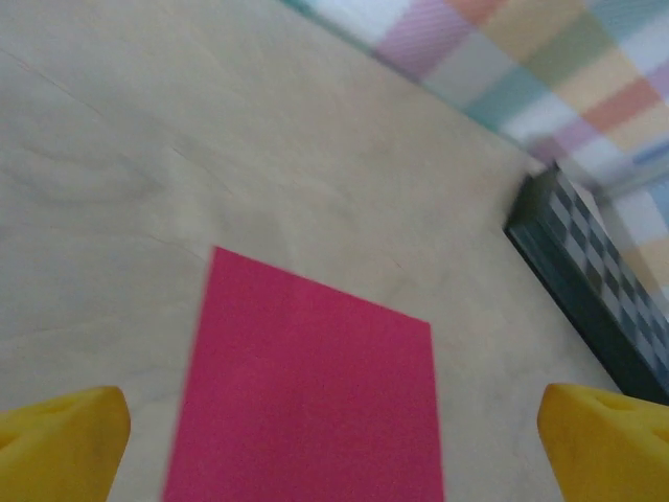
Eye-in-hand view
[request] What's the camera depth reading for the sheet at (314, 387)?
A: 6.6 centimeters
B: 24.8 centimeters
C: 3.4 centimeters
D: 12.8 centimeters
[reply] B
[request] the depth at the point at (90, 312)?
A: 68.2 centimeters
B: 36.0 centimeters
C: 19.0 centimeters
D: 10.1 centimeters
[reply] C
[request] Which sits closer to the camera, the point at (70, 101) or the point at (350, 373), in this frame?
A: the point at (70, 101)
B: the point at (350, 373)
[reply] A
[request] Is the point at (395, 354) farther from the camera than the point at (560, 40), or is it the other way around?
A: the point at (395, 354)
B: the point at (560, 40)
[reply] B
